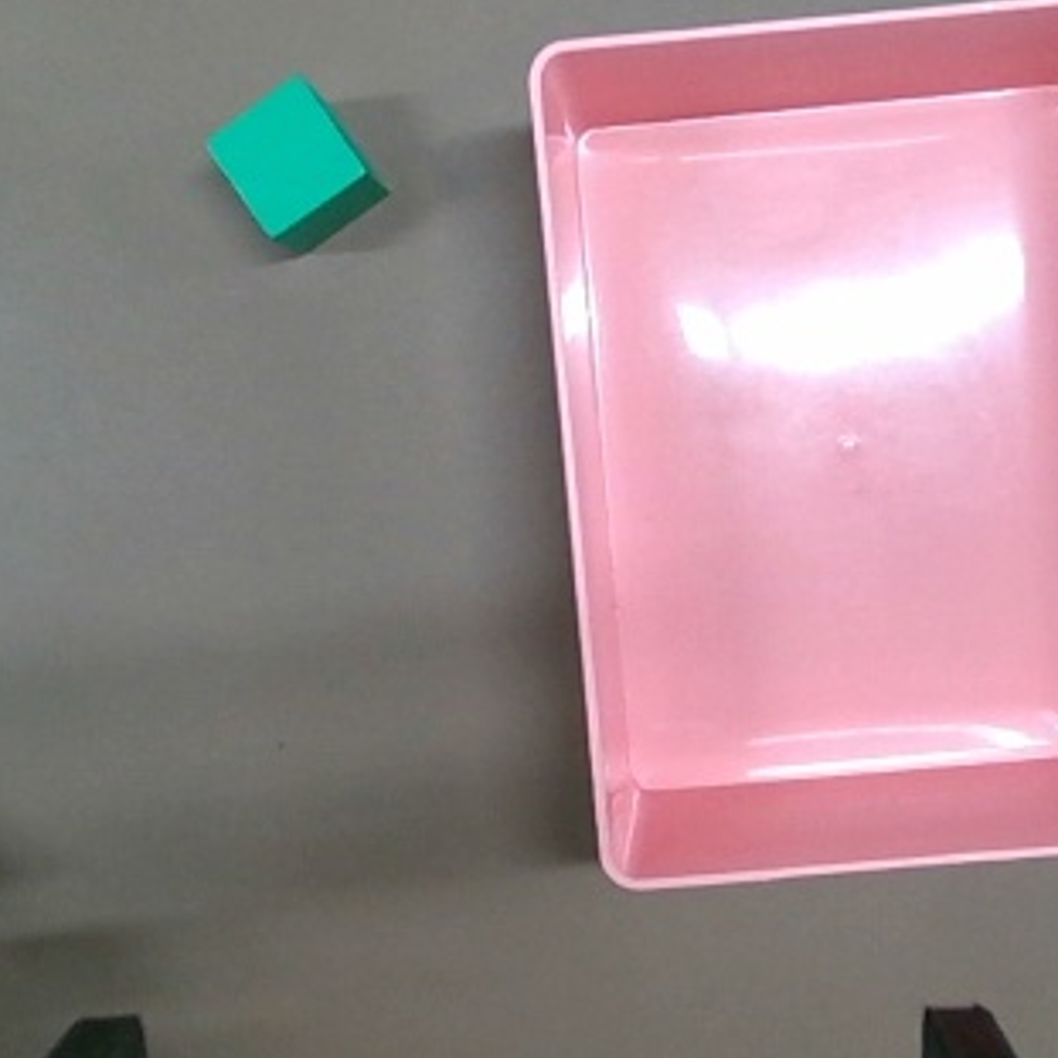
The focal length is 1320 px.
Question: Getting the pink tray seen at x=875, y=256 to the green cube seen at x=287, y=154 means moving it which way on screen, right or left?
Answer: left

Question: So the gripper opens to 11 cm. Is the green cube seen at x=287, y=154 narrow enough for it? Yes or no?
Answer: yes

